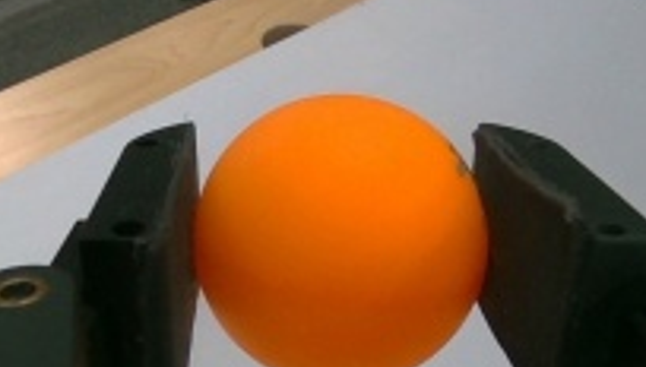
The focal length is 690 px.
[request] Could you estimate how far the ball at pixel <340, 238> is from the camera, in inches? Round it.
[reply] 4 inches
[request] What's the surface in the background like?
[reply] Flat and whitish, beside light wood.
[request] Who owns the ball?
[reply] Can't tell from the photo.
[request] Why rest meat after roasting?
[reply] Resting lets the juices settle, so less runs out when the meat is cut.
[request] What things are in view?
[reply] Orange ball, dark gripper jaws, white surface, wood strip.
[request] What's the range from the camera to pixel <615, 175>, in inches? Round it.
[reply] 17 inches
